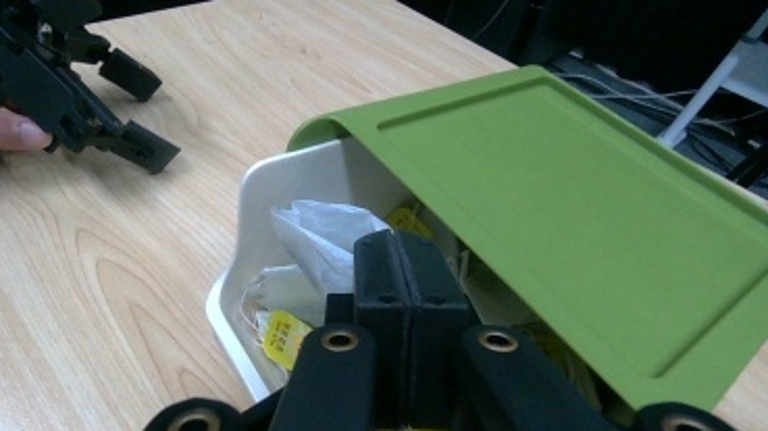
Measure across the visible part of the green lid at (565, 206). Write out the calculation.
Physical span ~ 13.6 cm
Edges: (416, 93), (757, 351)
Span in the image = sqrt((757 - 416)**2 + (351 - 93)**2) = 428 px
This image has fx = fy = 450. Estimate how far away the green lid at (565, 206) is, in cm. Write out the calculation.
Depth = focal length * physical span / span in the image = 450 * 13.6 / 428 = 14.3 cm
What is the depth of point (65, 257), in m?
0.261
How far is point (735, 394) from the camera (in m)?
0.265
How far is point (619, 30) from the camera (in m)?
1.837
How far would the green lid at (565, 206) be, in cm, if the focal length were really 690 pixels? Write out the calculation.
Depth = focal length * physical span / span in the image = 690 * 13.6 / 428 = 21.9 cm
